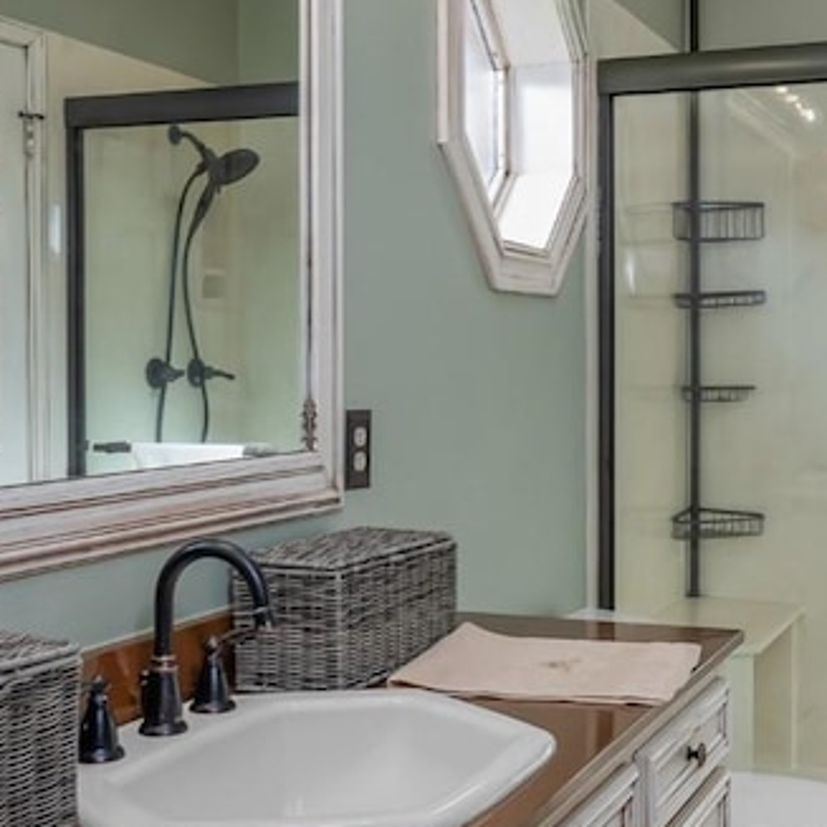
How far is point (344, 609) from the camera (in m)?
1.73
